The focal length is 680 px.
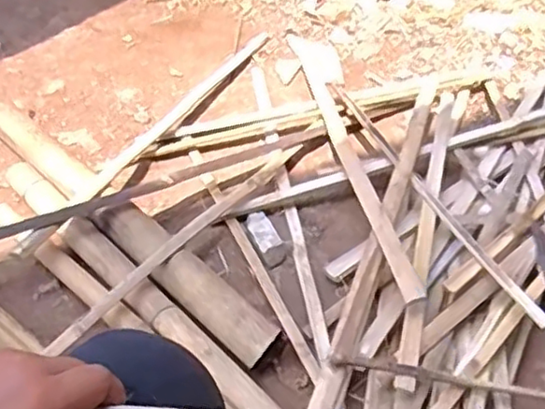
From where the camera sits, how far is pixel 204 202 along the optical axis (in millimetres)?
1221

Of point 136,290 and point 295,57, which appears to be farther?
point 295,57

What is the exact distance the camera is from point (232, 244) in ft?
3.695

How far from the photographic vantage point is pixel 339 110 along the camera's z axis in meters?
1.371

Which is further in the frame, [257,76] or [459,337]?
[257,76]

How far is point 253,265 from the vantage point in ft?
3.458

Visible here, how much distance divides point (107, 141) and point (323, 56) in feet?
1.816

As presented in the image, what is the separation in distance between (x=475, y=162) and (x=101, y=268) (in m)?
0.714

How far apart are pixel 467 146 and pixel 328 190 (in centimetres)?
28.0

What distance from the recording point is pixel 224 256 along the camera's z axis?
1114 mm

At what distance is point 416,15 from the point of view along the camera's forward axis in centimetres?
168.8

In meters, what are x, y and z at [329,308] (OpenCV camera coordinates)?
(0.084, 0.157, 1.035)

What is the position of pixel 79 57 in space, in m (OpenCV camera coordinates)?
(-0.449, -0.341, 1.540)

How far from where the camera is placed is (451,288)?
101.7cm

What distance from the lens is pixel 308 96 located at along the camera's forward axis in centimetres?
144.6

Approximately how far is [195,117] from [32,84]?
0.385 m

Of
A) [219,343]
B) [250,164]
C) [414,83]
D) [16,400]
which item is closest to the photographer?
[16,400]

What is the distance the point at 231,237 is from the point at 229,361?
25.9cm

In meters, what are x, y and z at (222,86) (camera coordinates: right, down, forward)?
(-0.110, -0.256, 1.461)

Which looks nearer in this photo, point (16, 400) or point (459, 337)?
point (16, 400)

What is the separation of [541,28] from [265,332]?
114.0 centimetres

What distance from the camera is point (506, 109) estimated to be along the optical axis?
58.26 inches

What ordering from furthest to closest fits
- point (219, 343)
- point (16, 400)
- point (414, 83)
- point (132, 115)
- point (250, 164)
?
1. point (414, 83)
2. point (132, 115)
3. point (250, 164)
4. point (219, 343)
5. point (16, 400)
